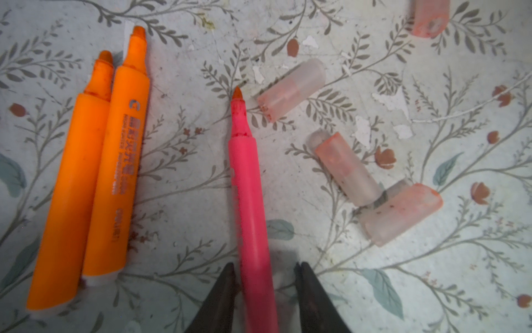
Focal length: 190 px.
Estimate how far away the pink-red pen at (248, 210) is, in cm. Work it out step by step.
True span ~ 1.2 cm
Edge pixels: (238, 212), (264, 209)
Span in the image = sqrt((264 - 238)**2 + (212 - 209)**2) = 26 px
Depth = focal length * true span / span in the image = 190 * 1.2 / 26 = 8.8 cm
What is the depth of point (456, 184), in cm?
10.5
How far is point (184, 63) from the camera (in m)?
0.108
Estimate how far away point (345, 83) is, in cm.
10.9
